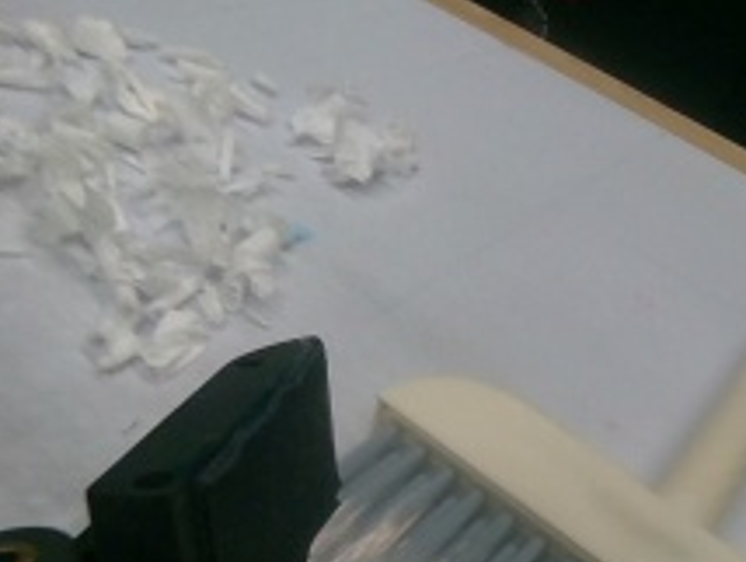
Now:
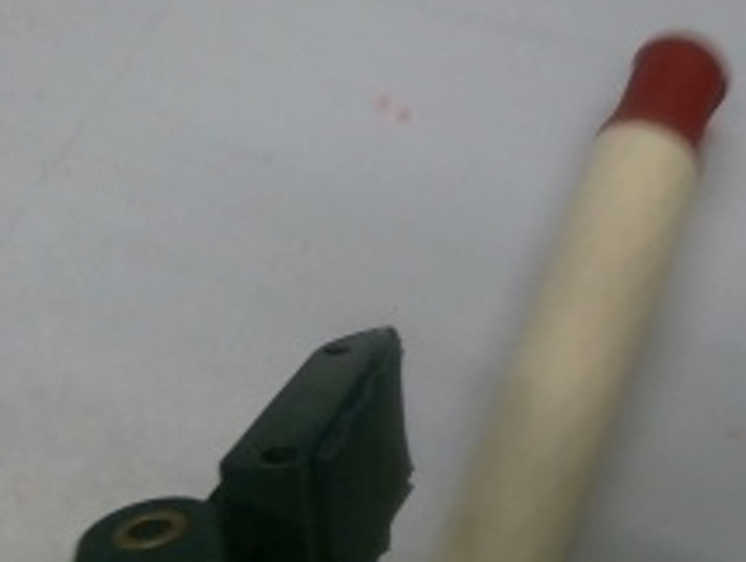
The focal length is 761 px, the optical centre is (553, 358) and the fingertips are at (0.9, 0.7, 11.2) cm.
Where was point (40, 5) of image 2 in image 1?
[472, 192]
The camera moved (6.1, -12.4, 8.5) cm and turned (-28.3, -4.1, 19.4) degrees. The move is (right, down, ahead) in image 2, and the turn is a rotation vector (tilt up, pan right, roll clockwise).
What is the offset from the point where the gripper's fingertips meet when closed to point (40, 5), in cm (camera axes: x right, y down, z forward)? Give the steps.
Same point in image 1: (472, 192)
Lens distortion: small
With the camera's turn undone = (472, 192) rotated by (28.3, 4.1, -19.4) degrees = (374, -239)
Parallax in x = 374 - 40 = 334 px
Pixels from centre = 374 - 553 = -179 px
Depth = (focal length * move right - pixels from centre * move ahead) / parallax = (761 * 6.1 - (-179) * 8.5) / 334 = (4642.1 - (-1521.5)) / 334 = 6163.6 / 334 = 18.5 cm
Right of the camera ~ -12.7 cm
Down from the camera ~ -8.7 cm
Offset = (right, down, depth) - fingertips = (-12.7, -8.7, 18.5) - (0.9, 0.7, 11.2) = (-13.6, -9.4, 7.3) cm
Would the fingertips close on that exact spot? no
